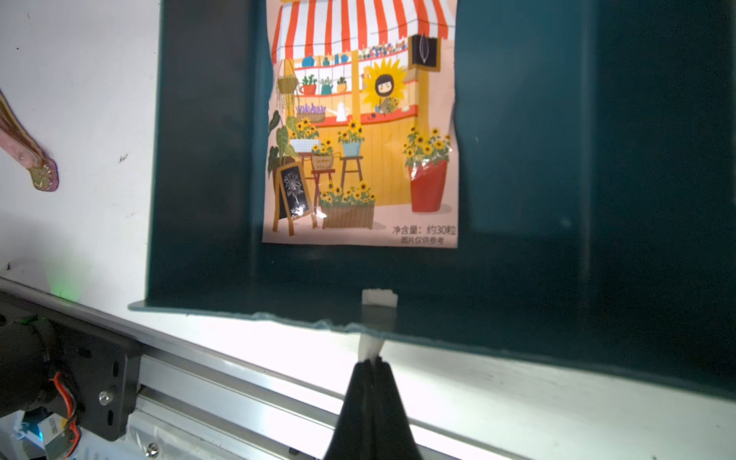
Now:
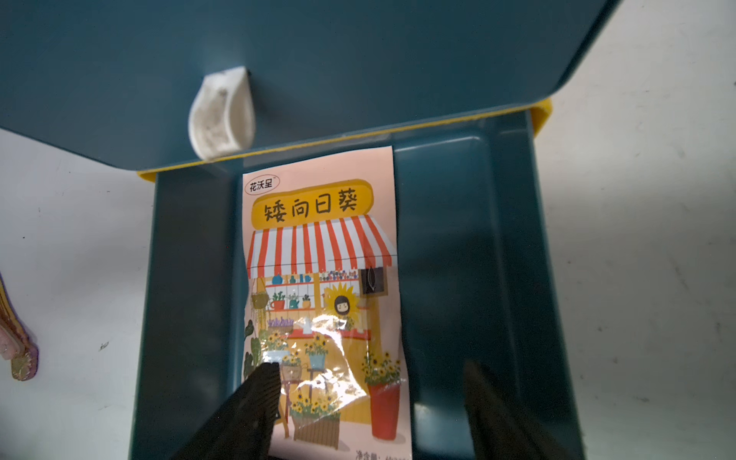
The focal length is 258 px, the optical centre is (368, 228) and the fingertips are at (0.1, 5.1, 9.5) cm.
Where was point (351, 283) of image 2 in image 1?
[398, 56]
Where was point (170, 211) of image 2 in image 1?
out of view
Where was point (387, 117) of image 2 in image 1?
out of view
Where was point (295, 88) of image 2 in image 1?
out of view
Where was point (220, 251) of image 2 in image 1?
[241, 35]
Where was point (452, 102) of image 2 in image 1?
out of view
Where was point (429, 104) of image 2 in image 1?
out of view
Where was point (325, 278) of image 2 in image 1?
[365, 56]
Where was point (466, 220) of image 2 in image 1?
out of view
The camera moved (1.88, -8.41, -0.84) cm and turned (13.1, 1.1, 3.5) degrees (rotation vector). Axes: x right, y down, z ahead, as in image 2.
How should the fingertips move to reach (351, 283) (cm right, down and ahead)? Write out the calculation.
In image 1: (398, 56)
Lens distortion: small, but non-square pixels can throw off triangulation
Depth ≈ 16.0 cm
Right of the camera ≈ -1.0 cm
Down from the camera ≈ 3.2 cm
From the fingertips = (right, down, depth) − fingertips = (-1.0, 3.2, 16.0) − (0.1, 5.1, 9.5) = (-1.1, -1.9, 6.5) cm
If I closed now, would that point be between the fingertips? no
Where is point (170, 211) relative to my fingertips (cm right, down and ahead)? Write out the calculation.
In image 1: out of view, so can't triangulate
Depth ≈ 14.5 cm
Right of the camera = (x − centre x) × depth / focal length = (170 − 368) × 14.5 / 258 = -11.1 cm
Down from the camera = (y − centre y) × depth / focal length = (211 − 228) × 14.5 / 258 = -1.0 cm
From the fingertips = (right, down, depth) − fingertips = (-11.1, -1.0, 14.5) − (0.1, 5.1, 9.5) = (-11.2, -6.1, 5.0) cm
If I closed now, would that point be between the fingertips? no
